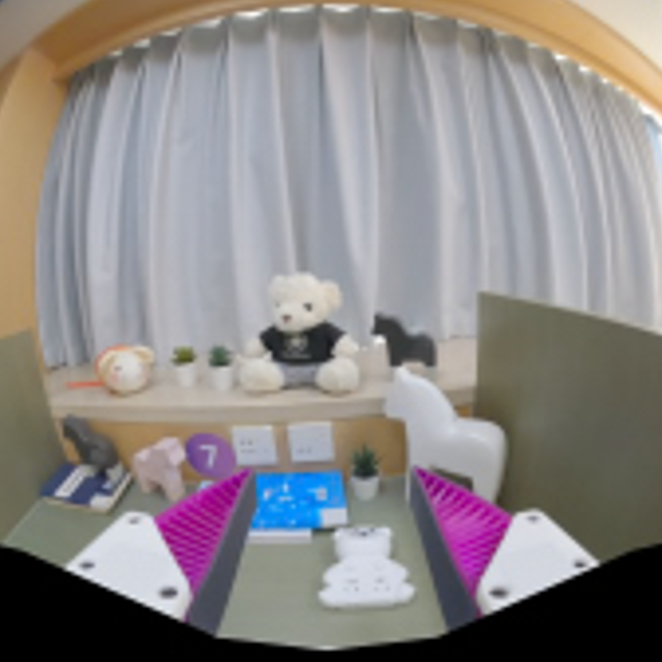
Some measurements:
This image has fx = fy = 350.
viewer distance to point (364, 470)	62.7 cm
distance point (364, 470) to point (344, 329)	55.1 cm
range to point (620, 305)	105.9 cm
